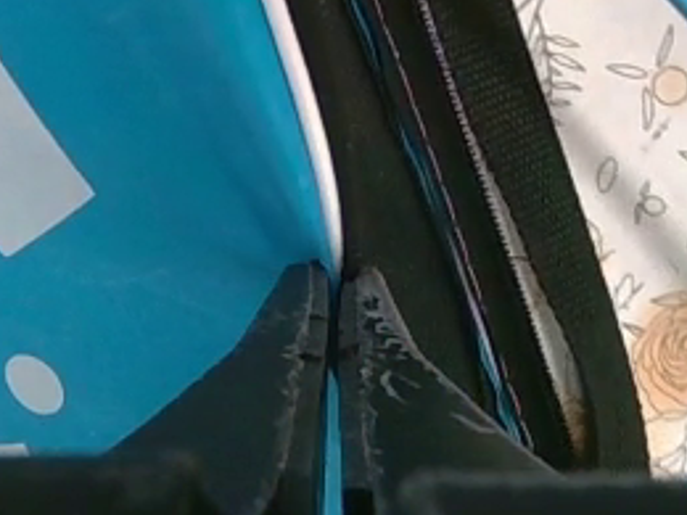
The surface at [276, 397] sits 9.6 centimetres from the camera.
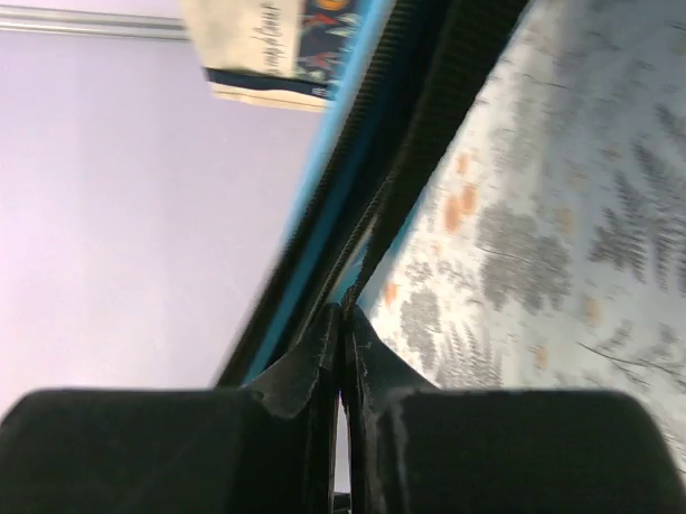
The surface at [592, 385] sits 25.2 centimetres from the camera.
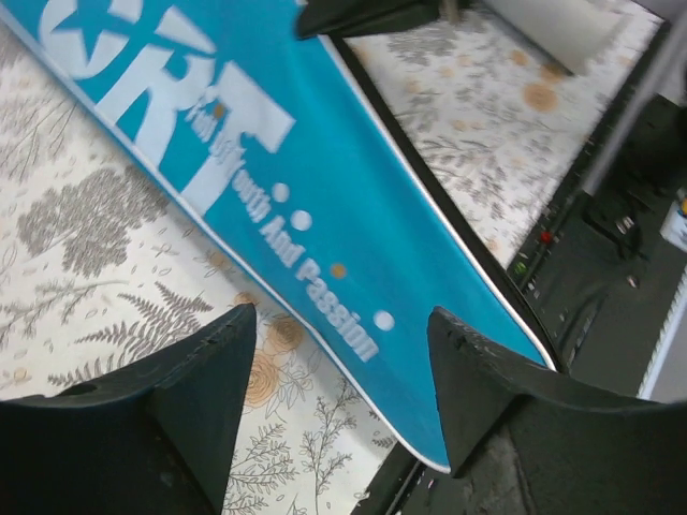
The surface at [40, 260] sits 31.8 centimetres from the camera.
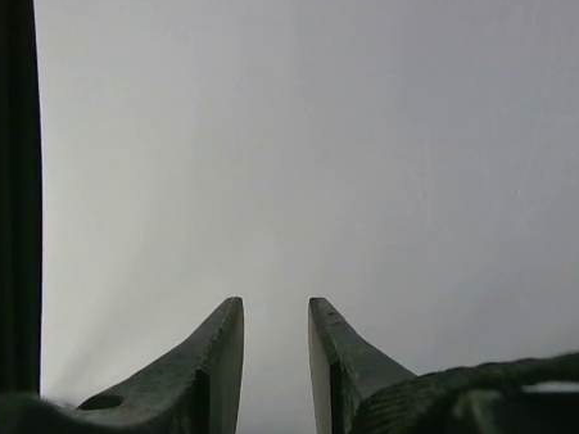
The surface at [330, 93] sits 66.6 centimetres from the camera.
